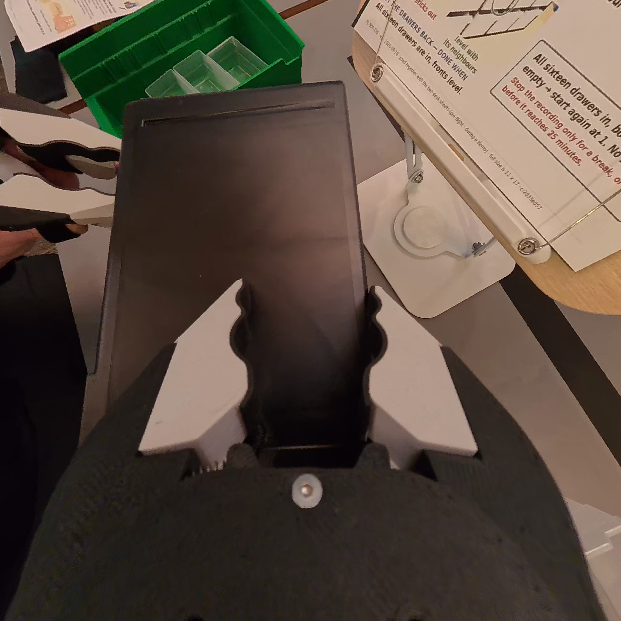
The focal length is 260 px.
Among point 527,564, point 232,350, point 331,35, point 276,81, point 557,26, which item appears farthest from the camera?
point 331,35

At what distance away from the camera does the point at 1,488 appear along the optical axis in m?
0.310

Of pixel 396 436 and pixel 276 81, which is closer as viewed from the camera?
pixel 396 436

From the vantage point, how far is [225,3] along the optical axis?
1.346 ft

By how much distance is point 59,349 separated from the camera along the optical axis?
0.381 metres

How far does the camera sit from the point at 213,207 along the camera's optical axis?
164mm

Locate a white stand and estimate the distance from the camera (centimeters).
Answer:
(433, 248), 36.4 centimeters

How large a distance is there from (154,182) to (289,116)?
0.327 ft

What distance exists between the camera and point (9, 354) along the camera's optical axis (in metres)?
0.376

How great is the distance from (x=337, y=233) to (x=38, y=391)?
480 millimetres

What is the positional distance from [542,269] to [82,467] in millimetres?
270

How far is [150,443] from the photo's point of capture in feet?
0.199

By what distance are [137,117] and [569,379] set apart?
514 mm

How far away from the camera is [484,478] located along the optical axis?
55mm

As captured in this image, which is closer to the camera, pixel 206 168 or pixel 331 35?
pixel 206 168

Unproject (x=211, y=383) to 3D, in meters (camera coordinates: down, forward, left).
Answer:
(0.021, 0.076, 0.029)

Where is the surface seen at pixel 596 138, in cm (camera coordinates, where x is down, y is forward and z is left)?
(-10.8, 16.4, -18.0)

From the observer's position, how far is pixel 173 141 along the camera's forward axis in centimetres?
17.8
